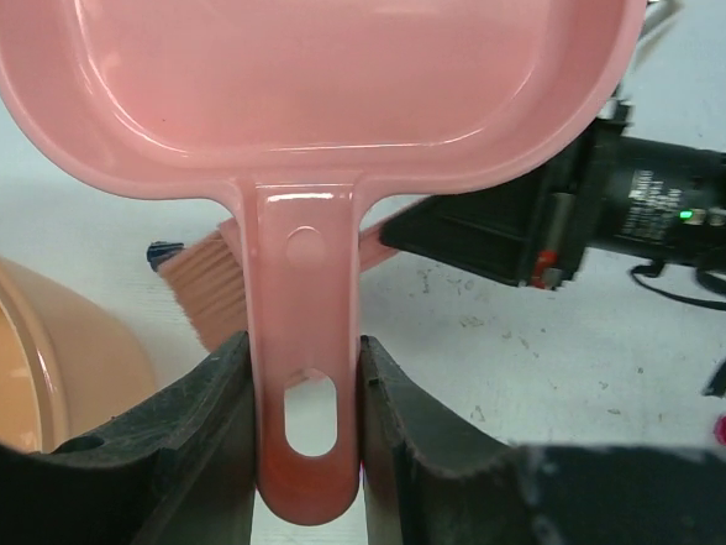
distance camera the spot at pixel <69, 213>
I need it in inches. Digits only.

17.5

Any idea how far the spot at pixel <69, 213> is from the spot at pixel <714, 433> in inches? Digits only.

23.5

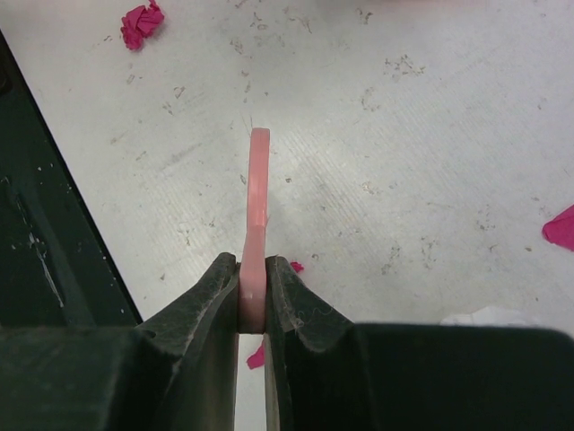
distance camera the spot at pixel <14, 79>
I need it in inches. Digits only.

16.9

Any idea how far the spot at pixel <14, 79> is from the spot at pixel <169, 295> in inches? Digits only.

12.5

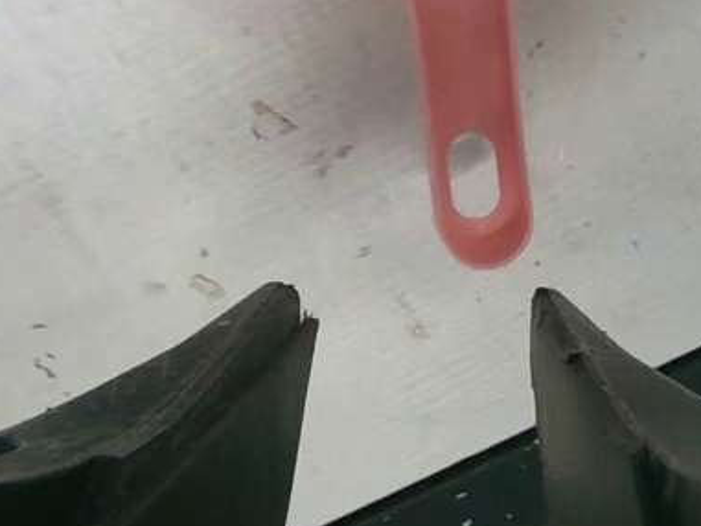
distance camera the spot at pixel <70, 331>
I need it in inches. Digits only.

10.8

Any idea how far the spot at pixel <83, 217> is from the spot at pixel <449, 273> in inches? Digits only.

4.6

